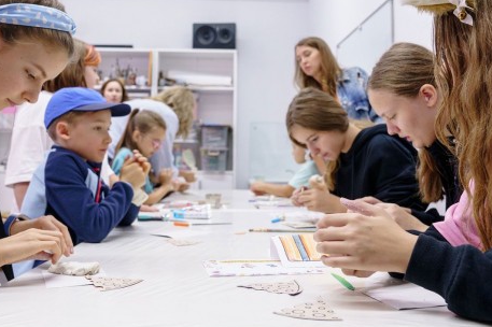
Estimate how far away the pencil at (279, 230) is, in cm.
169.4
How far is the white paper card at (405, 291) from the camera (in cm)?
86.3
